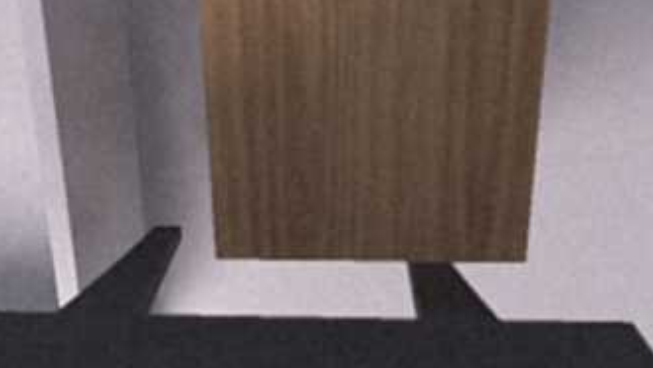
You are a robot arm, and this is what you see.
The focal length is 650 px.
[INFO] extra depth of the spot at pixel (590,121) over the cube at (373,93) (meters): 0.059
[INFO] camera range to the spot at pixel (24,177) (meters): 0.179
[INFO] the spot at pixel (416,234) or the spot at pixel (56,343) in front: spot at pixel (56,343)
